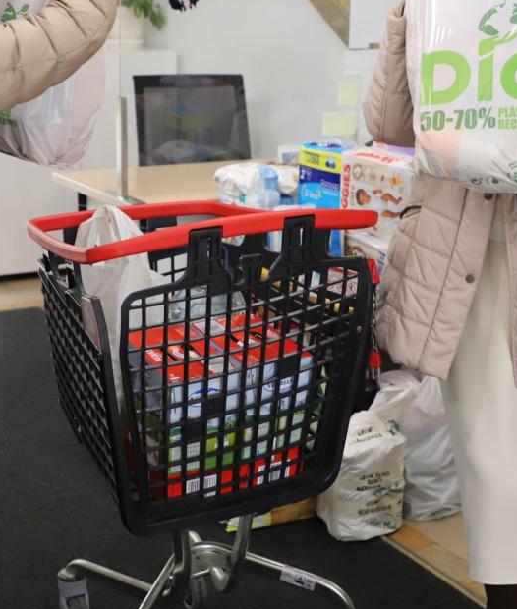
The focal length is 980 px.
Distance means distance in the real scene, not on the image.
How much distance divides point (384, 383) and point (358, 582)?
1.80 feet

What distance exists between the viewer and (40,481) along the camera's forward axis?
2744 mm

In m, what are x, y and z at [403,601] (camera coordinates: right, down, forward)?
(0.32, 0.65, 2.18)

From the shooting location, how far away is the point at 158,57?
11.6 ft

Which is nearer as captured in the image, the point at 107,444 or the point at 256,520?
the point at 107,444

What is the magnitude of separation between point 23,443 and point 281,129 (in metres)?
1.35

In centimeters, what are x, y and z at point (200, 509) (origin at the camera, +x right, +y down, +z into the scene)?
(-9, 32, 155)

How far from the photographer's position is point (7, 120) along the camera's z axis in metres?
1.64

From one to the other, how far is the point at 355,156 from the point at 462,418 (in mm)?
986

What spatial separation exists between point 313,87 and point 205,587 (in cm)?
173

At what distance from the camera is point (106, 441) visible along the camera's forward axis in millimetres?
1503

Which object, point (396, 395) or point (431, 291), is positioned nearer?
point (431, 291)

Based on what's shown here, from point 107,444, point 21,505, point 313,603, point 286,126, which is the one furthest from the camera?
point 286,126

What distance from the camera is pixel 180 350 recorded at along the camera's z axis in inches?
58.4

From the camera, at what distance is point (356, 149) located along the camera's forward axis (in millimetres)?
2588

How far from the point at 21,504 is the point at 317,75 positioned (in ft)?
5.26

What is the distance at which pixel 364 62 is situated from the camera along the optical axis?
116 inches

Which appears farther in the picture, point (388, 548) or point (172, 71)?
point (172, 71)

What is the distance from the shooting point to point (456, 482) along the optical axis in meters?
2.61

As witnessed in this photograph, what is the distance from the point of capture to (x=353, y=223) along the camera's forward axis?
4.99 ft

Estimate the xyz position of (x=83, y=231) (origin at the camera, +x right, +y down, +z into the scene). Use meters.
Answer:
(-0.30, -0.12, 1.66)

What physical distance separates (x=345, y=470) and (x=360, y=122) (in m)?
1.15

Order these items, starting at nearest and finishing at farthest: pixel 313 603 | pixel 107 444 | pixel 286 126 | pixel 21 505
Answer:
pixel 107 444
pixel 313 603
pixel 21 505
pixel 286 126
